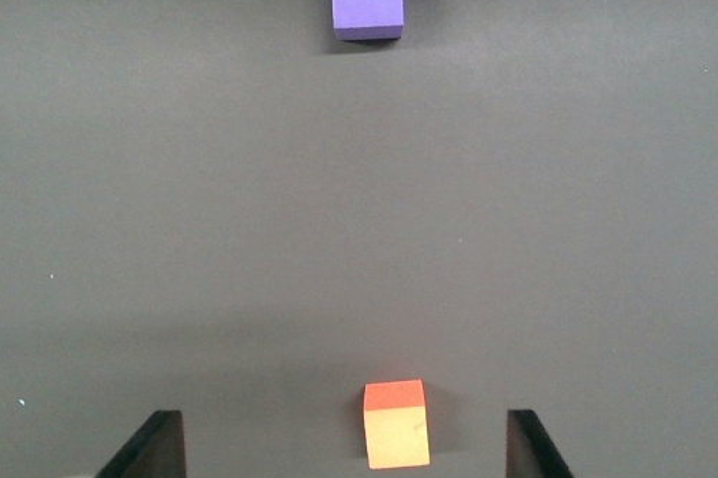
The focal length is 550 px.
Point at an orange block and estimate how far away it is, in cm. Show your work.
Position in the image: (393, 404)
Edge pixels: (391, 383), (399, 467)
Apparent span = √((399 − 391)² + (467 − 383)²) = 84 px
Actual span ≈ 8.2 cm
Depth = focal length × actual span / apparent span = 550 × 8.2 / 84 = 53.7 cm
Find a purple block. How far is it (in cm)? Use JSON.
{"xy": [368, 3], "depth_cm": 47.8}
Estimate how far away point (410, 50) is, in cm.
53.7
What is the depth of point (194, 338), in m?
0.590
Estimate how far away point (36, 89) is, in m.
0.551
